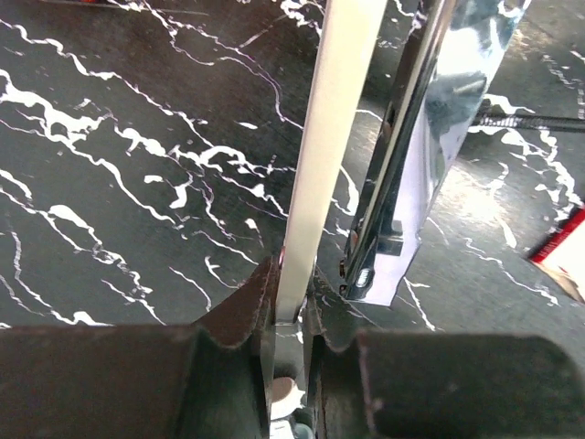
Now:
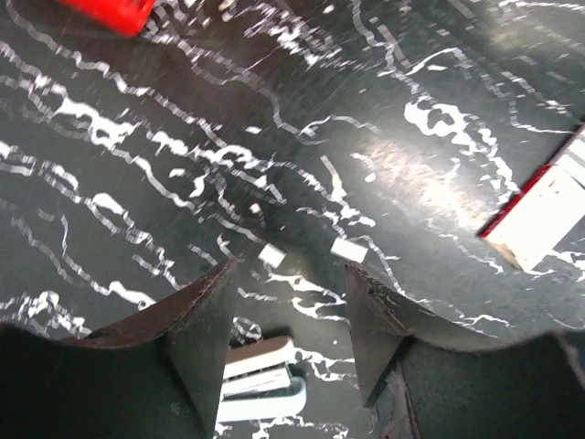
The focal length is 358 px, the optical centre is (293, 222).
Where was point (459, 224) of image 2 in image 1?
[505, 245]
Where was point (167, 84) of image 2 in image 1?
[139, 65]
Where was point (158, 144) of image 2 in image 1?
[130, 141]
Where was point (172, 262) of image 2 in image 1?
[149, 289]
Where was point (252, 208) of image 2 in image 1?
[248, 223]
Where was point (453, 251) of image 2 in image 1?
[497, 278]
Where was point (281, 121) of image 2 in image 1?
[283, 114]
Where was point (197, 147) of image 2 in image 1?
[178, 148]
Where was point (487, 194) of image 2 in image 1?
[543, 207]
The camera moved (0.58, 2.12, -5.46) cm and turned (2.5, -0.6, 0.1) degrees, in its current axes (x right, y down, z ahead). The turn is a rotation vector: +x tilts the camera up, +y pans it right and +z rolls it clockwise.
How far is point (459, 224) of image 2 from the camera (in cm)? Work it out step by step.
Match in image 1: (505, 245)
Lens distortion: small
Corrected for the turn = (505, 245) rotated by (-2.5, 0.6, -0.1) degrees = (511, 261)
Shift in x = 511 - 459 = 52 px
Pixels from centre = 511 - 293 = 218 px
Depth = (focal length × move right - pixels from centre × move ahead) / shift = (358 × 0.58 - 218 × (-5.46)) / 52 = (207.64 - (-1190.28)) / 52 = 1397.92 / 52 = 26.9 cm
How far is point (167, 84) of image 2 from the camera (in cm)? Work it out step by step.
Match in image 1: (139, 65)
Lens distortion: small
Corrected for the turn = (139, 65) rotated by (-2.5, 0.6, -0.1) degrees = (146, 84)
Shift in x = 146 - 167 = -21 px
Pixels from centre = 146 - 293 = -147 px
Depth = (focal length × move right - pixels from centre × move ahead) / shift = (358 × 0.58 - (-147) × (-5.46)) / (-21) = (207.64 - 802.62) / (-21) = -594.98 / (-21) = 28.3 cm
